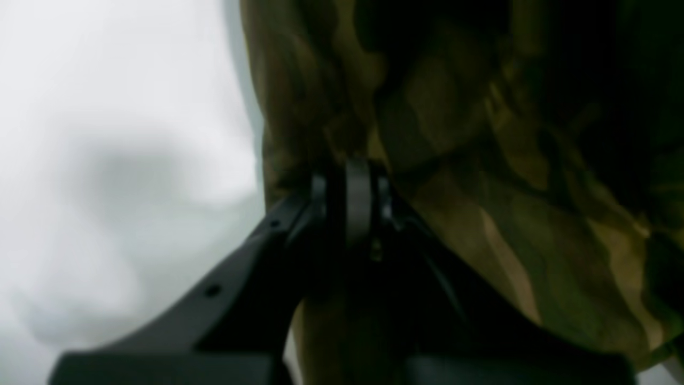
**Question:** What's the camera depth reading for the spot at <99, 53>? Round it.
**Answer:** approx. 5 inches

**Question:** What's the as-the-crow-flies distance from the spot at <145, 241> to the spot at <584, 316>? Round it.
**Answer:** approx. 8 inches

**Question:** For this image, determine the depth of the spot at <20, 231>. Round it.
**Answer:** approx. 5 inches

**Question:** How far does the camera sit from the spot at <484, 182>? Round it.
**Answer:** approx. 5 inches

**Question:** Are the camera and the spot at <145, 241> separated by more than 3 inches? Yes or no?
**Answer:** yes

**Question:** In three-dimensional space, how far apart are the spot at <99, 53> and the spot at <573, 175>? Round it.
**Answer:** approx. 9 inches

**Question:** How far away does the spot at <316, 101> sit from the point where this was shot? Round it.
**Answer:** approx. 5 inches

**Question:** how far the spot at <20, 231> from the spot at <484, 182>
Round it.
**Answer:** approx. 8 inches

